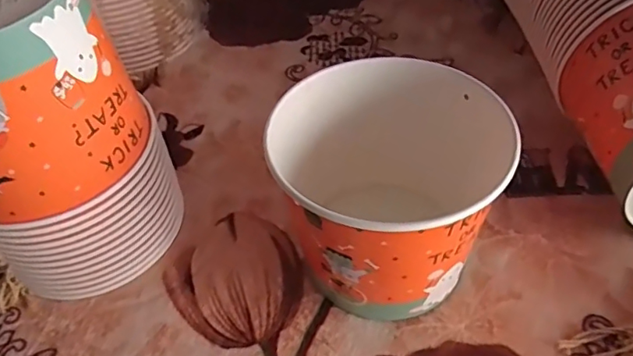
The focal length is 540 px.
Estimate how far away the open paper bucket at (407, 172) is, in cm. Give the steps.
Edge pixels: (392, 57), (392, 320)
Real size ≈ 19.7 cm
Size in pixels = 320 - 57 = 263 px
Distance from the camera = focal length × real size / size in pixels = 540 × 19.7 / 263 = 40.4 cm
